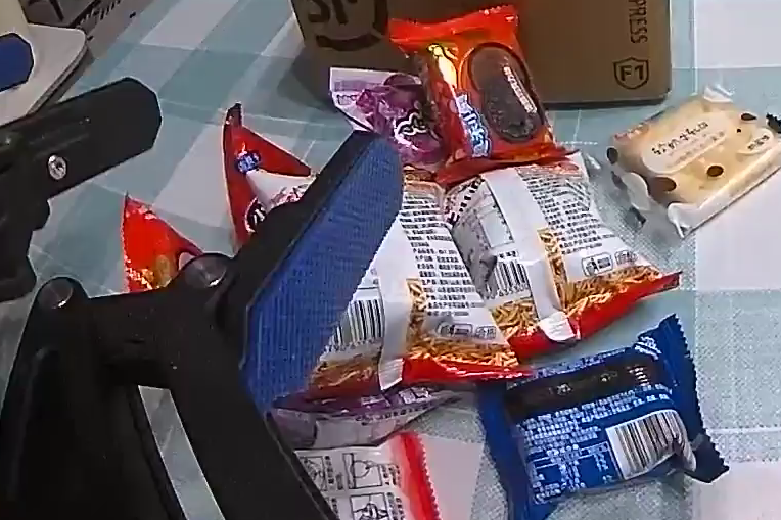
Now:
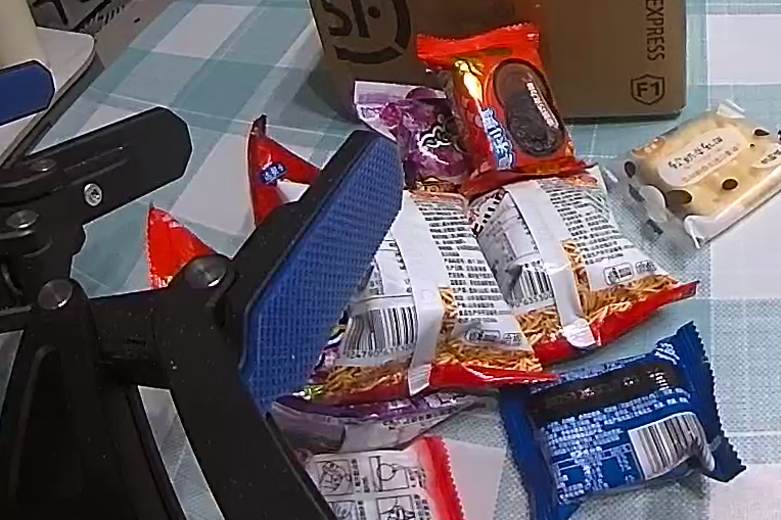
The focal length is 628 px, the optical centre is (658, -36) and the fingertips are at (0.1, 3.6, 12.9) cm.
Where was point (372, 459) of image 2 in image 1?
[346, 456]
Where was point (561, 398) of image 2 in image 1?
[538, 394]
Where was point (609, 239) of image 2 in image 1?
[588, 228]
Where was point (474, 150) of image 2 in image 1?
[450, 137]
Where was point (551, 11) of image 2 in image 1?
out of view
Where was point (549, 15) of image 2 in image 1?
out of view
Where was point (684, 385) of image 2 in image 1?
[665, 381]
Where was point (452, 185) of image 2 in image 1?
[428, 173]
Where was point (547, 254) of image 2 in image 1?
[523, 244]
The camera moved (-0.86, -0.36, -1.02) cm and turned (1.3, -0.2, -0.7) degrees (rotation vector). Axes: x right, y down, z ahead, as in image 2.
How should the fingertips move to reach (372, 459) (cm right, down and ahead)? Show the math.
Same point in image 1: (346, 456)
Lens distortion: too large to triangulate
Depth ≈ 15.9 cm
Right of the camera ≈ -10.6 cm
Down from the camera ≈ 18.3 cm
From the fingertips = (right, down, depth) - fingertips = (-10.6, 18.3, 15.9) - (0.1, 3.6, 12.9) = (-10.7, 14.7, 3.0) cm
Between the fingers? no
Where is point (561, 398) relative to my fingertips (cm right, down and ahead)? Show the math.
Same point in image 1: (538, 394)
Lens distortion: too large to triangulate
Depth ≈ 19.1 cm
Right of the camera ≈ -3.6 cm
Down from the camera ≈ 16.2 cm
From the fingertips = (right, down, depth) - fingertips = (-3.6, 16.2, 19.1) - (0.1, 3.6, 12.9) = (-3.7, 12.6, 6.2) cm
Between the fingers? no
